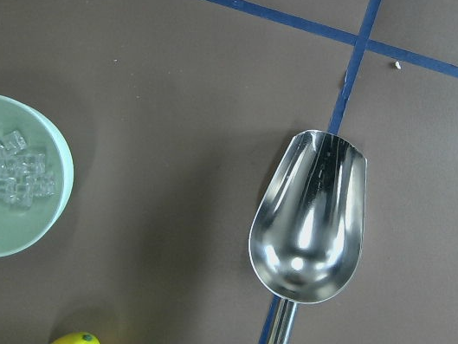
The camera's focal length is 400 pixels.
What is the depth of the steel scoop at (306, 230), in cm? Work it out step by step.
Actual size ~ 15.5 cm
Endpoints: (298, 303), (318, 131)
Size in the image = sqrt((318 - 298)**2 + (303 - 131)**2) = 173 px
Depth = focal length * actual size / size in the image = 400 * 15.5 / 173 = 35.8 cm
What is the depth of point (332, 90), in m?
0.374
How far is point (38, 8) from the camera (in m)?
0.376
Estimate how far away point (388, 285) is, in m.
0.382
